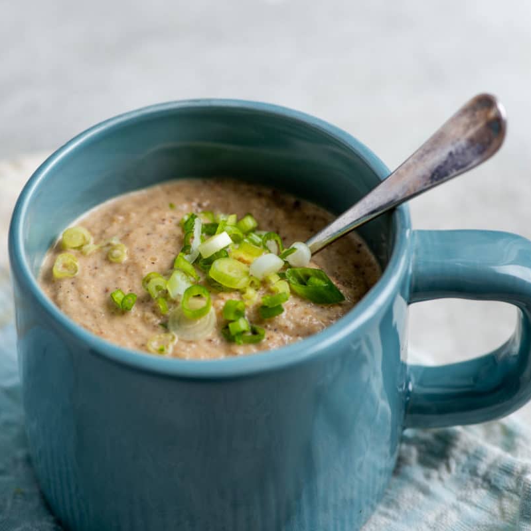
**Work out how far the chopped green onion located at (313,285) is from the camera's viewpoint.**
About 0.372 m.

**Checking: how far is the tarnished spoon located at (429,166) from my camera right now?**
About 0.358 m.

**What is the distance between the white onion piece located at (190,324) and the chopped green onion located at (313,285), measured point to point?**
About 0.034 m.

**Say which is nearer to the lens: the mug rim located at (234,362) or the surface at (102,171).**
The mug rim located at (234,362).

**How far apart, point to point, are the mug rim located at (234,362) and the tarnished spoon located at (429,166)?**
About 0.070 m.

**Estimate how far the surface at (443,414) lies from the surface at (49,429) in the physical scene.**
About 0.100 m.

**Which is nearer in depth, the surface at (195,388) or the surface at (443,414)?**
The surface at (195,388).

